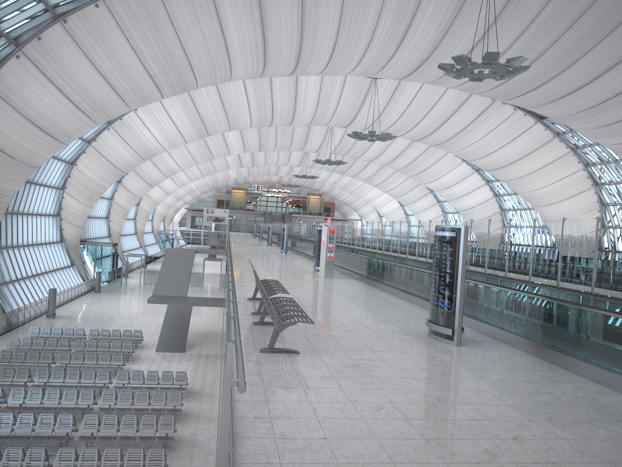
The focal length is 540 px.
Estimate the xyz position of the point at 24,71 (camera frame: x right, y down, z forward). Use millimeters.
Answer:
(-13300, -7518, 25016)

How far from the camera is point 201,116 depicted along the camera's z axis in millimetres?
45566

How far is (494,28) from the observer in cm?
2858

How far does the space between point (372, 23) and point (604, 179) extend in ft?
101

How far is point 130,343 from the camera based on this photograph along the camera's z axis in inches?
998

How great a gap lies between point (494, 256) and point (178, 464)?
10.0 metres

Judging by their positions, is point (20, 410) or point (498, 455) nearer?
point (498, 455)

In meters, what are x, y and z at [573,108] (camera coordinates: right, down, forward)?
(16.99, -8.07, 34.84)

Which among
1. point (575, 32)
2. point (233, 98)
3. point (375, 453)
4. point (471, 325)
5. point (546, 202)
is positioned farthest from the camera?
point (546, 202)

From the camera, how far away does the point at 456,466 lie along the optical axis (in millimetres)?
3969

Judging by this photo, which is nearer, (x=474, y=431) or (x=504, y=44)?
(x=474, y=431)

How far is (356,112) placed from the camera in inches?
1900

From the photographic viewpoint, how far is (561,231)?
10.2m

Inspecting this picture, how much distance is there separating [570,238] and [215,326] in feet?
91.0

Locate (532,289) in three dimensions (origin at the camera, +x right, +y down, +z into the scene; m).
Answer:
(4.36, 1.09, 10.60)

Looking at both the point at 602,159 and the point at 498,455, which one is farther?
the point at 602,159

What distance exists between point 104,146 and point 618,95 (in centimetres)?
3708

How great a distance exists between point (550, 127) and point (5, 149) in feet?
136

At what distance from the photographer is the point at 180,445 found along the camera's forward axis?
16.0m

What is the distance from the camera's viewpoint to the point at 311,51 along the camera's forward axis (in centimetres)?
3017

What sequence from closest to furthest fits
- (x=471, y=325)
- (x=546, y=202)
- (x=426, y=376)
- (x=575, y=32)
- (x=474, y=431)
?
1. (x=474, y=431)
2. (x=426, y=376)
3. (x=471, y=325)
4. (x=575, y=32)
5. (x=546, y=202)

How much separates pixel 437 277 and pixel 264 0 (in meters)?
21.2

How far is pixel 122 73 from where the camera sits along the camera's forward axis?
90.3 feet
